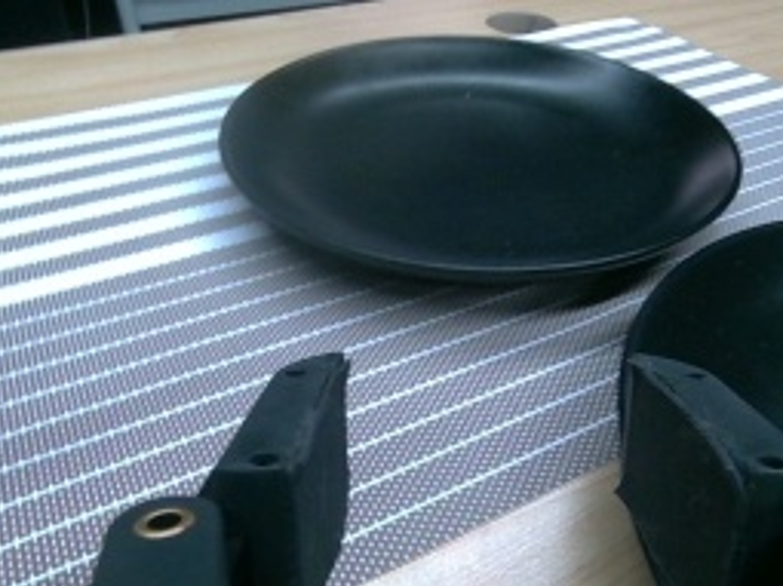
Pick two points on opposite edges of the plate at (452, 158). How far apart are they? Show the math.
Physical size ≈ 20.3 cm
Edges: (222, 159), (738, 159)
Apparent size = 738 - 222 = 516 px
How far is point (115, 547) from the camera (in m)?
0.065
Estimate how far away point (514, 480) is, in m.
0.183
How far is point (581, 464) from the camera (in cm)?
18.7
